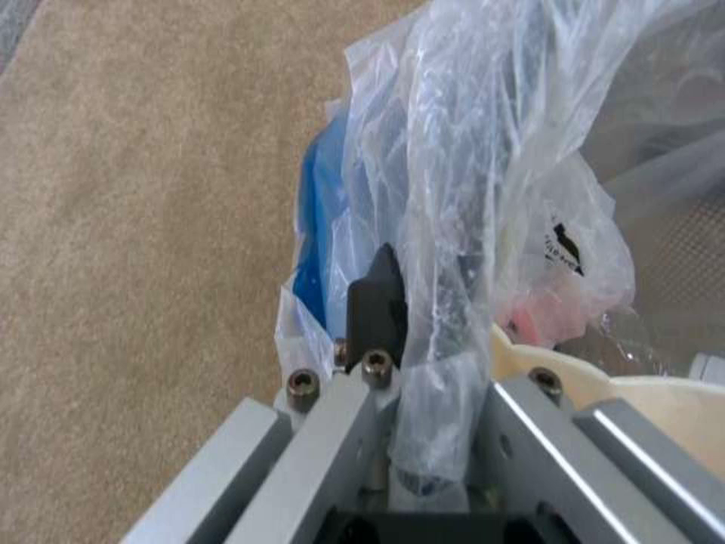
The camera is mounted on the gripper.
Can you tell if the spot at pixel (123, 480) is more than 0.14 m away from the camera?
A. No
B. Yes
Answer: B
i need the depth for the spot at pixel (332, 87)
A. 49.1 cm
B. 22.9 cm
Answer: A
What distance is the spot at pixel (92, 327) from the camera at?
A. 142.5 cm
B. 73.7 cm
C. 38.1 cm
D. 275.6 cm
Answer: C
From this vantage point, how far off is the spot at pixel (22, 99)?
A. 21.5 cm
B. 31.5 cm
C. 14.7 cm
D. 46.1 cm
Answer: D
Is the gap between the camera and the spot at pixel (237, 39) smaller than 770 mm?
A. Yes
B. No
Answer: A
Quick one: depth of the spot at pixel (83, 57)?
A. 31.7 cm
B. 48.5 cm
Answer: B
